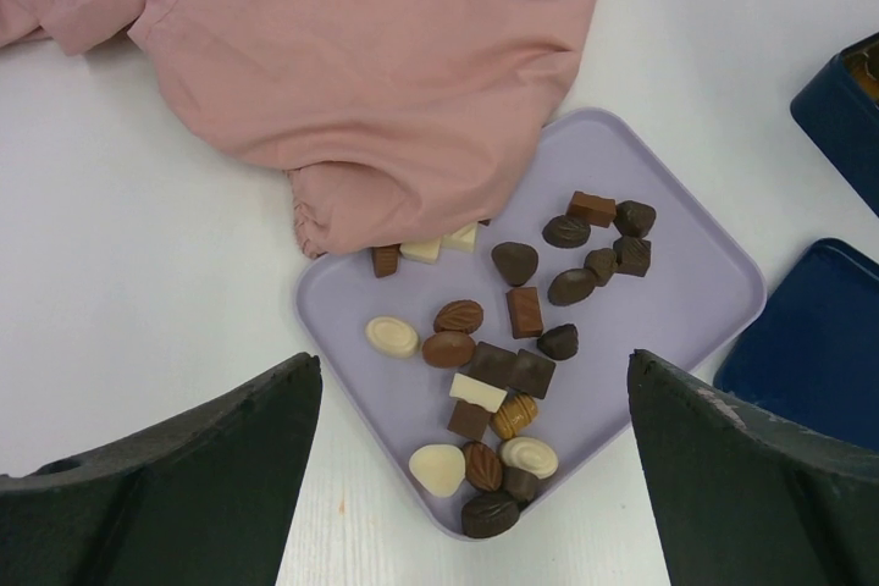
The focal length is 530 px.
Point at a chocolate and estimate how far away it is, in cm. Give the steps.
Position in the image: (515, 259)
Edge pixels: (499, 244), (531, 276)
Apparent span = √((531 − 499)² + (276 − 244)²) = 45 px
Physical span ≈ 3.2 cm
Distance = focal length × physical span / apparent span = 530 × 3.2 / 45 = 37.7 cm
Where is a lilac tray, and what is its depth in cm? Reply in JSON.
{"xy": [674, 311], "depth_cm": 39.9}
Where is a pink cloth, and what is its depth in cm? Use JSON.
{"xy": [382, 97], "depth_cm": 38.5}
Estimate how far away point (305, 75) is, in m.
0.374
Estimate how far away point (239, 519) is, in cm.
9.7
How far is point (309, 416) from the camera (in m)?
0.137
